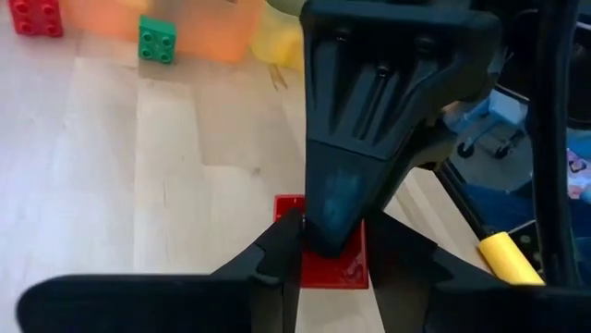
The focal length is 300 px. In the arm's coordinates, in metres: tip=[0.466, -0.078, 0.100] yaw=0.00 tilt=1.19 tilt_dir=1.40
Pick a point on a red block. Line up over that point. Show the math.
Red block: pixel (322, 261)
Spot straight below the gripper: (325, 221)
Gap right in the picture: about -0.002 m
Gap up in the picture: about -0.017 m
Picture right, in the arm's axes = (cos(yaw), sin(yaw)) = (cos(0.00), sin(0.00)) = (1.000, 0.000)
Picture up, in the arm's axes = (-sin(yaw), cos(yaw)) = (0.000, 1.000)
Move = gap right * picture right + gap up * picture up = -0.002 * (1.000, 0.000) + (-0.017) * (0.000, 1.000) = (-0.002, -0.017) m
New position = tip + move = (0.466, -0.078) + (-0.002, -0.017) = (0.464, -0.095) m
Distance to move = sqrt((-0.002)^2 + (-0.017)^2) = 0.017 m
Lined up before moving (within 0.02 m)? 0.017 < 0.02, so yes
